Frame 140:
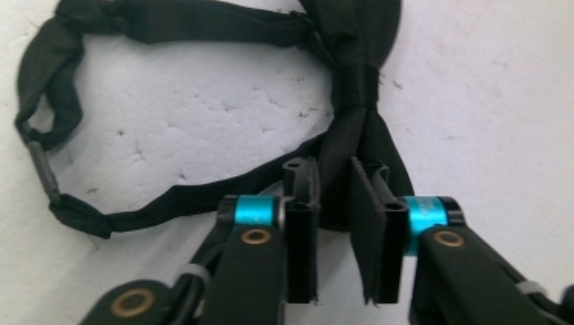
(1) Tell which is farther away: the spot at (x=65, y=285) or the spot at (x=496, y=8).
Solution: the spot at (x=496, y=8)
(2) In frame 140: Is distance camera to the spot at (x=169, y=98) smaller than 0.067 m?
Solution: nope
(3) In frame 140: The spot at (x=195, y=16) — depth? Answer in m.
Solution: approximately 0.118 m
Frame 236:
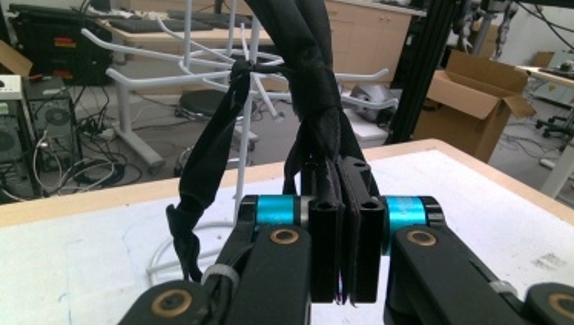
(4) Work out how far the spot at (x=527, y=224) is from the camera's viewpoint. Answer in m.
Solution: approximately 0.487 m
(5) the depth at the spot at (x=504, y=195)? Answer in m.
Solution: approximately 0.556 m
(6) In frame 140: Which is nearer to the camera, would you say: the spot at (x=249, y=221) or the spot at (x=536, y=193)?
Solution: the spot at (x=249, y=221)
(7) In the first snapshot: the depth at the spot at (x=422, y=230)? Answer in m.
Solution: approximately 0.072 m
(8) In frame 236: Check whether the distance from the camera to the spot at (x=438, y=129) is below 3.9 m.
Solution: yep
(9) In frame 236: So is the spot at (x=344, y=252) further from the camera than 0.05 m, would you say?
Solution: yep
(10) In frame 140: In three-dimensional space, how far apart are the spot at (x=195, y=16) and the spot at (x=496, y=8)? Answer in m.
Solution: approximately 0.133 m
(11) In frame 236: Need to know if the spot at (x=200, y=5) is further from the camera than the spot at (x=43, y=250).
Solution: yep
